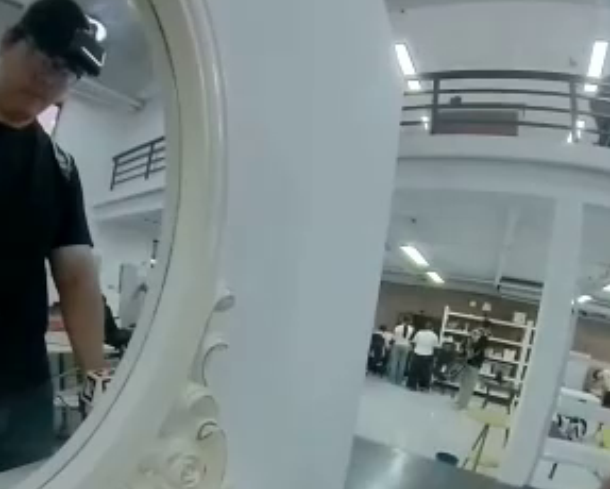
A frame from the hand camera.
Prompt: Given 20 centimeters, is point (219, 394) nearer the camera than that?
A: No B: Yes
Response: A: No

Prompt: Given 20 centimeters, is point (217, 341) nearer the camera than that?
A: No B: Yes
Response: A: No

Prompt: Given 120 centimeters, is point (447, 479) nearer the camera than that?
A: No B: Yes
Response: A: No

Prompt: Given 39 centimeters, is point (292, 451) nearer the camera than that?
A: No B: Yes
Response: A: No

Prompt: Given 100 centimeters, is point (424, 158) nearer the camera than that?
A: No B: Yes
Response: A: No

Prompt: Given 20 centimeters, is point (247, 207) nearer the camera than that?
A: Yes B: No
Response: B: No

